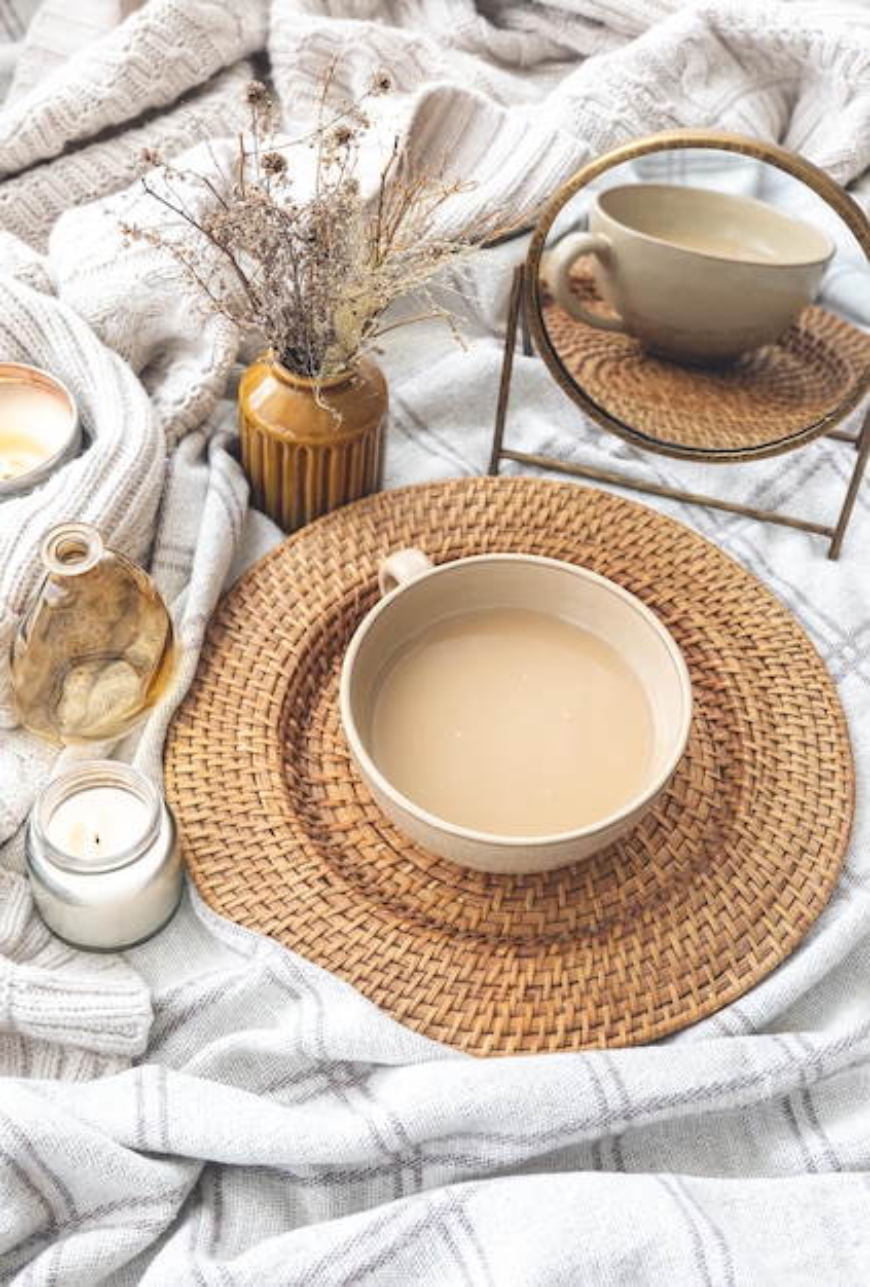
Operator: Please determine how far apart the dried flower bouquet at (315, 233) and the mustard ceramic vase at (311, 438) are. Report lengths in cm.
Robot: approximately 9.9cm
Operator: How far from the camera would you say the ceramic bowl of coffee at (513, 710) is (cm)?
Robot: approximately 89.4cm
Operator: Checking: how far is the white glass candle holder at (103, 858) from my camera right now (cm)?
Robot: approximately 83.5cm
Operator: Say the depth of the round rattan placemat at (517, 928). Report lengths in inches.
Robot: approximately 33.9in
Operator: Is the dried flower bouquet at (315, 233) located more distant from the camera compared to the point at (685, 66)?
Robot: nope
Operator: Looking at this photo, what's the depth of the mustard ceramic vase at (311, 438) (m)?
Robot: approximately 0.962m
